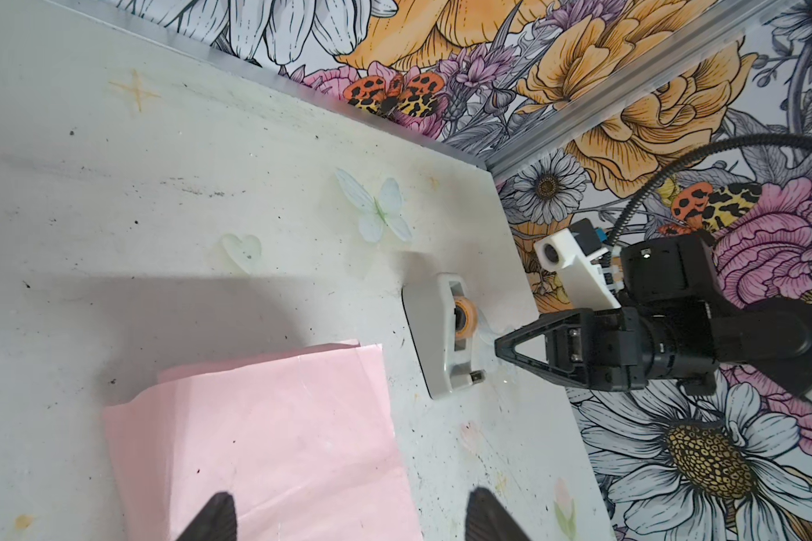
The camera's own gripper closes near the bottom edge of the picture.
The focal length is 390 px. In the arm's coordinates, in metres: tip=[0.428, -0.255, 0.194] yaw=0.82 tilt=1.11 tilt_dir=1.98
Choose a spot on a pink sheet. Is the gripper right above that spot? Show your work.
Pink sheet: pixel (276, 429)
Going straight down, the gripper lands at: (144, 520)
Offset right in the image ≈ 0.032 m
Offset up in the image ≈ 0.036 m
Image right, in the arm's axes = (cos(yaw), sin(yaw)) = (cos(0.82), sin(0.82)) = (0.682, 0.731)
Image up, in the arm's axes = (-sin(yaw), cos(yaw)) = (-0.731, 0.682)
Move = offset right × image right + offset up × image up = 0.032 × (0.682, 0.731) + 0.036 × (-0.731, 0.682) = (-0.004, 0.048) m
New position = tip + move = (0.428, -0.255) + (-0.004, 0.048) = (0.424, -0.207) m
Length of the move = √((-0.004)² + 0.048²) = 0.048 m
Lined up (within 0.02 m)? 0.048 ≥ 0.02, so no
